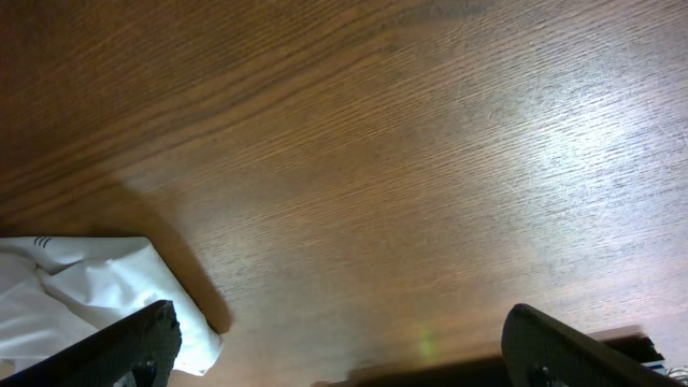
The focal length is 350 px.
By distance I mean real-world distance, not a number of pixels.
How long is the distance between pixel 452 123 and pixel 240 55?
0.12 metres

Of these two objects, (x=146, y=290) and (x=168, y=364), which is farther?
(x=146, y=290)

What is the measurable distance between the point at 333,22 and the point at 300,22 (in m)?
0.02

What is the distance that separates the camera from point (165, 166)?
0.23m

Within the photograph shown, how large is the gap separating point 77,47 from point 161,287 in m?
0.17

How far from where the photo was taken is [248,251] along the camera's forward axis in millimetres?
272

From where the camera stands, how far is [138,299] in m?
0.27

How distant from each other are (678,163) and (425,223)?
6.04 inches

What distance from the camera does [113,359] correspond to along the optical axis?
68 millimetres

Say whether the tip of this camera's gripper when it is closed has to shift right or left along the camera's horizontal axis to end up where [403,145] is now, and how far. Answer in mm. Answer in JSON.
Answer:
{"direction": "right", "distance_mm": 38}

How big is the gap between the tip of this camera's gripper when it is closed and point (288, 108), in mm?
140

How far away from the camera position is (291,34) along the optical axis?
181 mm

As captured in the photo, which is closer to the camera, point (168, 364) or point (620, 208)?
point (168, 364)

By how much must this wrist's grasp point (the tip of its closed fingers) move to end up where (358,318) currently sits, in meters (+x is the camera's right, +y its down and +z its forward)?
(0.016, 0.078, 0.217)

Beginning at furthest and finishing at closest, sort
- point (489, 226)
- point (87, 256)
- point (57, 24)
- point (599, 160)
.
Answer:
1. point (87, 256)
2. point (489, 226)
3. point (599, 160)
4. point (57, 24)

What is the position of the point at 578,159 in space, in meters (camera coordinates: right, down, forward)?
(0.144, -0.020, 0.210)

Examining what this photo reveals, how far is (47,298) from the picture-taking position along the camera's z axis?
269 mm

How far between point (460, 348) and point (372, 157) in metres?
0.22

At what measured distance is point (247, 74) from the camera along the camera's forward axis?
0.19 meters

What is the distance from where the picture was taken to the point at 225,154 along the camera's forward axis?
0.22 meters

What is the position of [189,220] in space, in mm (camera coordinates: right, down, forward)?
(-112, 21, 259)

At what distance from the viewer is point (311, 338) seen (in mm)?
334

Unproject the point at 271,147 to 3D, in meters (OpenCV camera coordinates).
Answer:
(-0.044, -0.028, 0.219)

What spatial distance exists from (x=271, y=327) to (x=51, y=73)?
0.839 feet

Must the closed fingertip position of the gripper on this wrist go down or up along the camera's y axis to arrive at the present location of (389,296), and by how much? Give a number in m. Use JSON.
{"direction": "down", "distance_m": 0.052}

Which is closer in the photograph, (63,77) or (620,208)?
(63,77)

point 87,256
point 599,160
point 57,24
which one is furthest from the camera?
point 87,256
